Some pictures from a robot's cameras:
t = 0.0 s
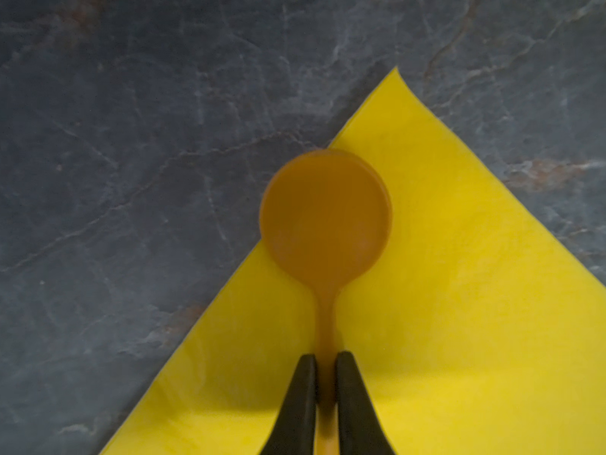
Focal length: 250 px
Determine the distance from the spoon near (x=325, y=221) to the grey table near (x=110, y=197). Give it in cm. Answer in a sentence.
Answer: The Euclidean distance from the spoon near (x=325, y=221) to the grey table near (x=110, y=197) measures 7.6 cm.
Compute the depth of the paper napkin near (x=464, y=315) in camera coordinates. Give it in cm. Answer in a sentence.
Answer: Along the camera's viewing axis, the paper napkin near (x=464, y=315) is 9.5 cm out.
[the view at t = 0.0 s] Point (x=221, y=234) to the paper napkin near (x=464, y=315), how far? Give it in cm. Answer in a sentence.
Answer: From point (x=221, y=234) to the paper napkin near (x=464, y=315) it is 9.6 cm.
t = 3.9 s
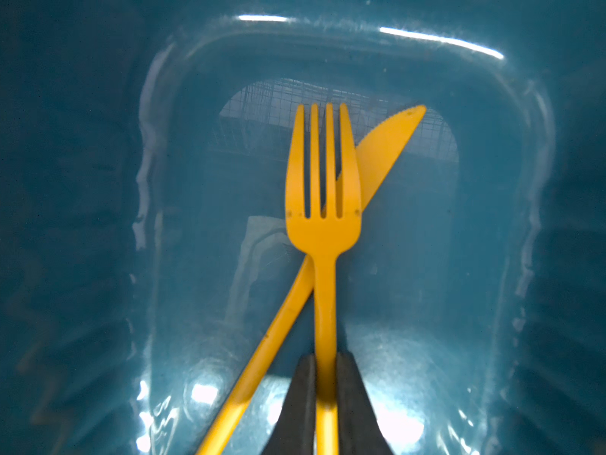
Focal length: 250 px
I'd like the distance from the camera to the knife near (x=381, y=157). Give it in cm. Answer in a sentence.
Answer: Measured from the camera, the knife near (x=381, y=157) is 8.3 cm away.
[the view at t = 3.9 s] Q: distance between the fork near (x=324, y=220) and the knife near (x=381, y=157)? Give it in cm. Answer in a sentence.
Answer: Taking depth into account, the fork near (x=324, y=220) and the knife near (x=381, y=157) are 2.8 cm apart.
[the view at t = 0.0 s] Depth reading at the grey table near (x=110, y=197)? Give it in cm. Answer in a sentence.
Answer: The range from the camera to the grey table near (x=110, y=197) is 9.4 cm.
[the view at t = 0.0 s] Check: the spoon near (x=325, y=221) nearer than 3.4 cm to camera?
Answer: no
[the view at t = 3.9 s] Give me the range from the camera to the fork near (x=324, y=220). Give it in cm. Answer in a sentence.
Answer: Seen from the camera, the fork near (x=324, y=220) lies at a depth of 7.9 cm.
